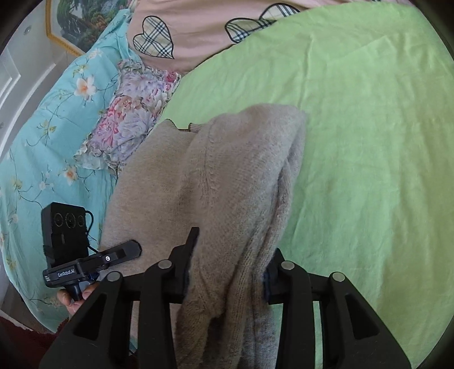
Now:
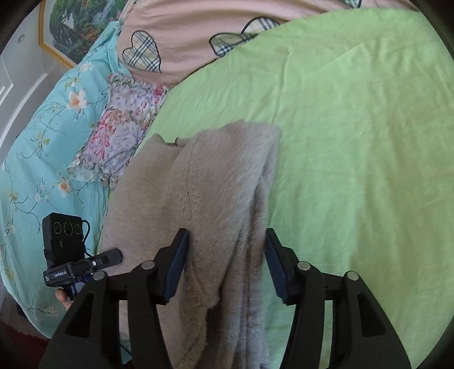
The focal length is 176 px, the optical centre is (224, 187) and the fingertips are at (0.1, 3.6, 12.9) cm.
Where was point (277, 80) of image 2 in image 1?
[301, 66]
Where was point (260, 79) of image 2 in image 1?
[281, 64]
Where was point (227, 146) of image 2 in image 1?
[248, 126]
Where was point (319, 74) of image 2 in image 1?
[345, 62]
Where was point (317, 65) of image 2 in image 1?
[342, 53]
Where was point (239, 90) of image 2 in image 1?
[258, 76]
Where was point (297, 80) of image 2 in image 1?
[322, 66]
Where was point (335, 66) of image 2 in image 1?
[361, 56]
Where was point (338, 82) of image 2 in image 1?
[365, 71]
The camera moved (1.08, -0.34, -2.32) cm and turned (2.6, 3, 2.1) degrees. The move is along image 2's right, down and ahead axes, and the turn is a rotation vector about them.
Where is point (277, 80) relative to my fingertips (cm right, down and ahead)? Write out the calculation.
Match in image 1: (301, 66)
Lens distortion: too large to triangulate
Estimated depth ≈ 22.3 cm
Right of the camera ≈ 8.1 cm
Down from the camera ≈ -16.3 cm
From the fingertips = (right, down, depth) − fingertips = (8.1, -16.3, 22.3) − (0.1, 3.6, 12.9) = (8.0, -19.9, 9.4) cm
Would closing now pinch that exact spot? no
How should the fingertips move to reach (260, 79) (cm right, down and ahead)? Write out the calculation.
Match in image 1: (281, 64)
Lens distortion: too large to triangulate
Estimated depth ≈ 24.9 cm
Right of the camera ≈ 5.9 cm
Down from the camera ≈ -18.2 cm
From the fingertips = (right, down, depth) − fingertips = (5.9, -18.2, 24.9) − (0.1, 3.6, 12.9) = (5.8, -21.8, 12.0) cm
Would closing now pinch that exact spot? no
